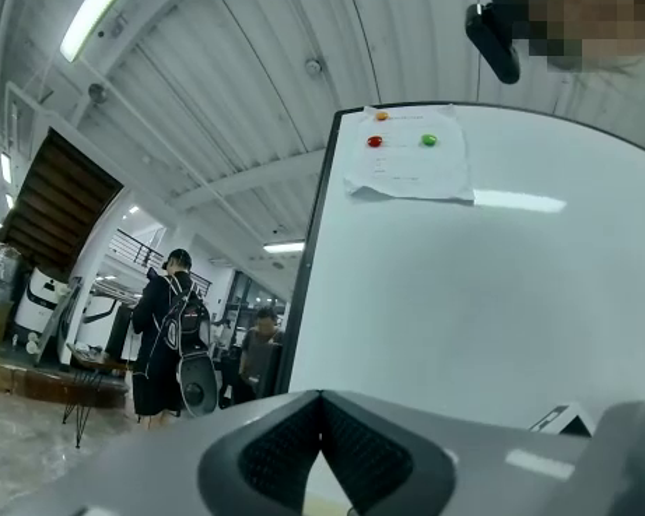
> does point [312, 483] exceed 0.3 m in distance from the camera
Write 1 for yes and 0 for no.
0
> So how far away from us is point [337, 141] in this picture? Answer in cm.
39.9 cm.
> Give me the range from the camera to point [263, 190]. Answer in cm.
230.8 cm.
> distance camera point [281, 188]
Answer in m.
2.248 m.
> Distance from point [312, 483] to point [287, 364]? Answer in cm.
13.7 cm.
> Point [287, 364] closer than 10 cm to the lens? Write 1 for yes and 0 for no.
0
